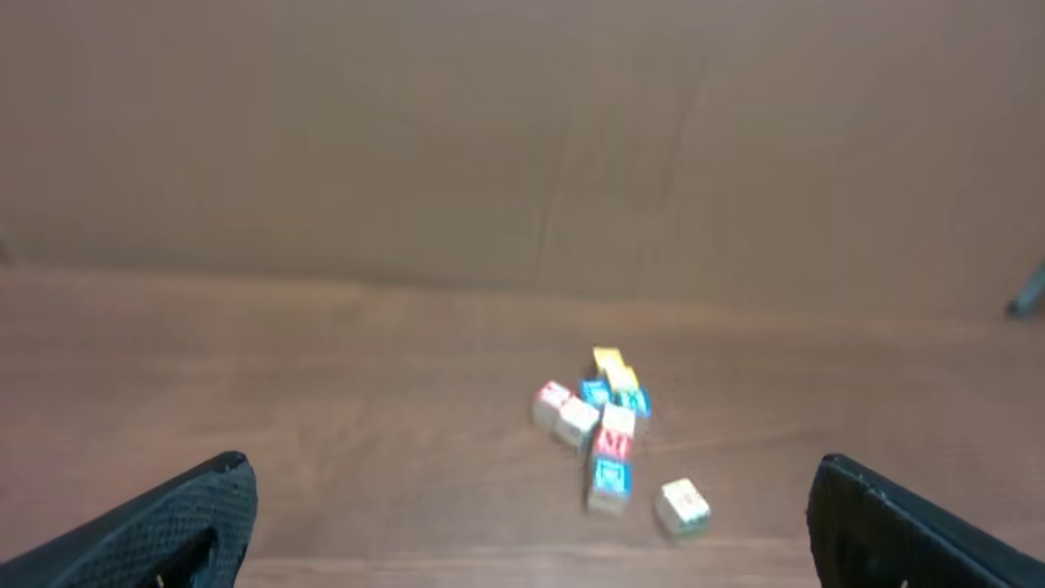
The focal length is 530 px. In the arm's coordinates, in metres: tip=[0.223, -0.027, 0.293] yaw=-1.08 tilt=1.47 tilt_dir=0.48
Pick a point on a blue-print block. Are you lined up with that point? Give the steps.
Blue-print block: pixel (596, 394)
Going straight down, the gripper lands: below the image
Offset right in the image ≈ 0.118 m
Offset up in the image ≈ 0.333 m
Image right, in the arm's axes = (cos(yaw), sin(yaw)) = (cos(-1.08), sin(-1.08)) = (0.471, -0.882)
Image up, in the arm's axes = (-sin(yaw), cos(yaw)) = (0.882, 0.471)
Move = offset right × image right + offset up × image up = 0.118 × (0.471, -0.882) + 0.333 × (0.882, 0.471) = (0.349, 0.053) m
New position = tip + move = (0.223, -0.027) + (0.349, 0.053) = (0.572, 0.026) m
Distance to move = √(0.349² + 0.053²) = 0.353 m
Lined up (within 0.02 m)? 0.353 ≥ 0.02, so no
